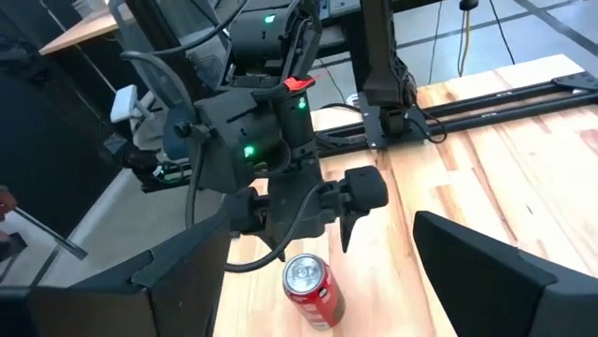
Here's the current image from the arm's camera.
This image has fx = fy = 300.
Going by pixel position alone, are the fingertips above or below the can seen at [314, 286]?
above

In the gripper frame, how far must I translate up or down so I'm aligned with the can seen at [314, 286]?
7.9 inches down

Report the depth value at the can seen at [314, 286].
14.2 inches

